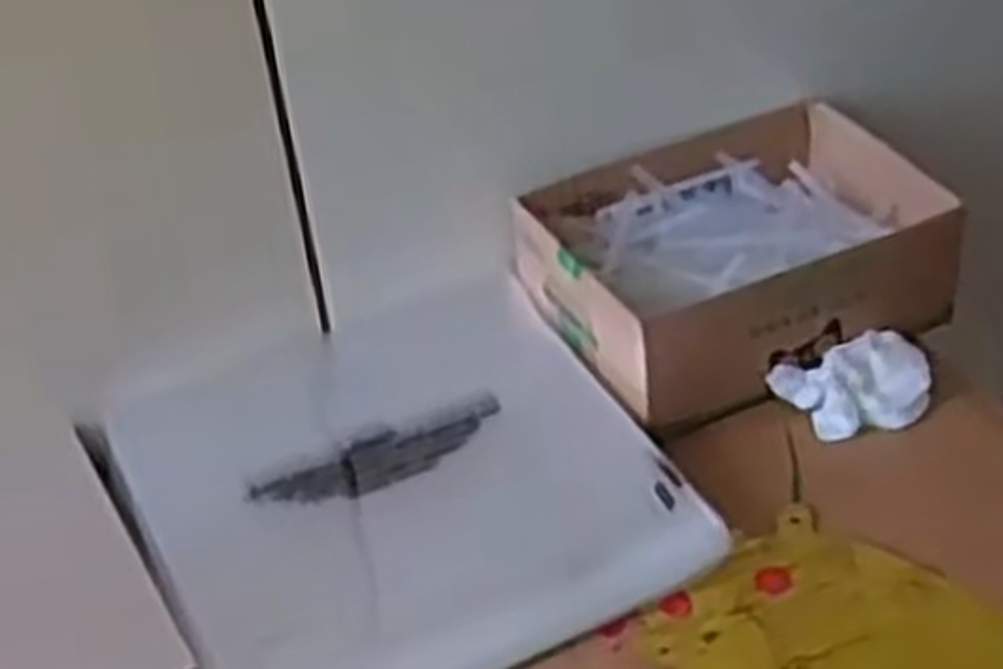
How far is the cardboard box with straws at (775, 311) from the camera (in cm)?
72.8
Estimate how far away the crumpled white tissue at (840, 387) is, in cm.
67.6
